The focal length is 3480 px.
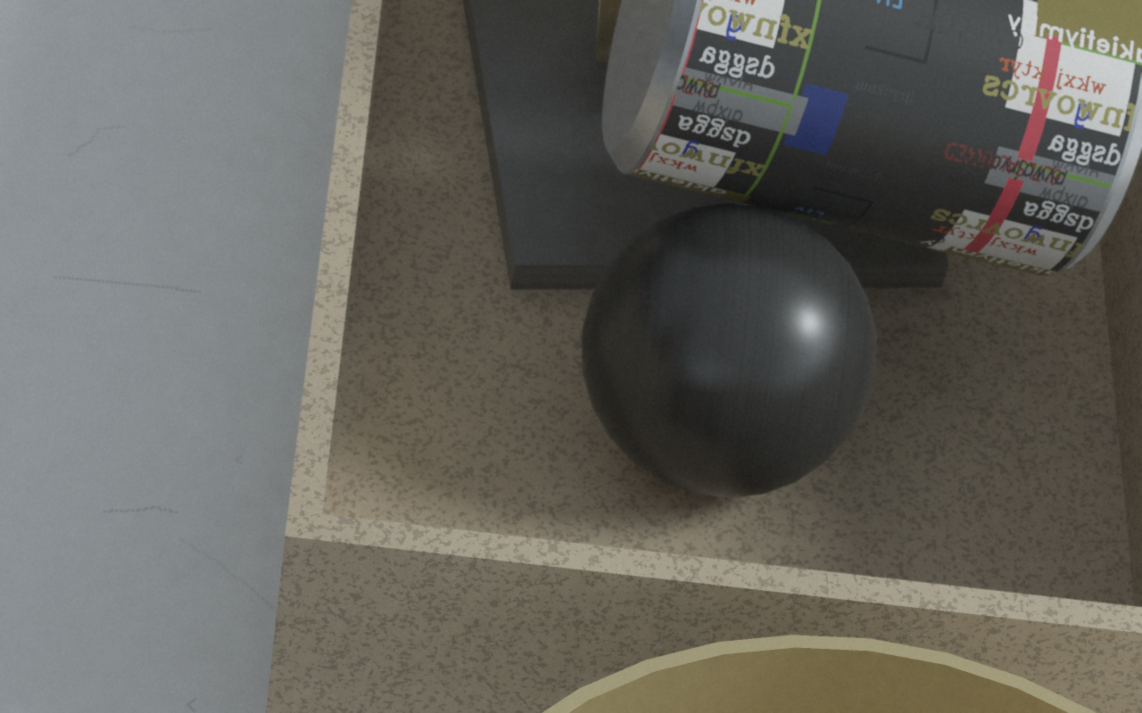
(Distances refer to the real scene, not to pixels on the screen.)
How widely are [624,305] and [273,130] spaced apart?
14.2 cm

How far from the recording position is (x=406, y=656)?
27.91 inches

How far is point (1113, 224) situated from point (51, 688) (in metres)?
0.293

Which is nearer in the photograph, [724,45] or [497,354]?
[724,45]

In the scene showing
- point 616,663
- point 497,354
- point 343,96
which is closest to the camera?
point 616,663

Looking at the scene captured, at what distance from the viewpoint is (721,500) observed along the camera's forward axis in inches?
31.55

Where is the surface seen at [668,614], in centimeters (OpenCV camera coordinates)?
(2.0, 5.2, 69.6)

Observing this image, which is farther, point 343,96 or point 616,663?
point 343,96

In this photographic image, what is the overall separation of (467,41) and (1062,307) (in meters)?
0.168

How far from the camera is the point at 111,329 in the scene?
817 mm

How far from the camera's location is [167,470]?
790mm

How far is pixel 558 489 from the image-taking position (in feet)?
2.615

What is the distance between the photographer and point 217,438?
79.8cm

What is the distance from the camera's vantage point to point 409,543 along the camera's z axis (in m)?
0.686

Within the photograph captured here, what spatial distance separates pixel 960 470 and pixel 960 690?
0.163 meters

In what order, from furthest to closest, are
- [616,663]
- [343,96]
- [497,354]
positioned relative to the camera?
1. [497,354]
2. [343,96]
3. [616,663]

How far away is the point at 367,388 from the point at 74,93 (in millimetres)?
122

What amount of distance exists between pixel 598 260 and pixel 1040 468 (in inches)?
4.59

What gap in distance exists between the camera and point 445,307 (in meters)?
0.832

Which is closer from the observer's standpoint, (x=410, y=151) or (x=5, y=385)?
(x=5, y=385)

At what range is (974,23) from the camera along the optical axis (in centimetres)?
76.0

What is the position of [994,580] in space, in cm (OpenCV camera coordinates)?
(9.7, 5.1, 79.5)

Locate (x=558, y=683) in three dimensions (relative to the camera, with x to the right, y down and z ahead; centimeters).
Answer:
(-0.3, 6.7, 71.3)
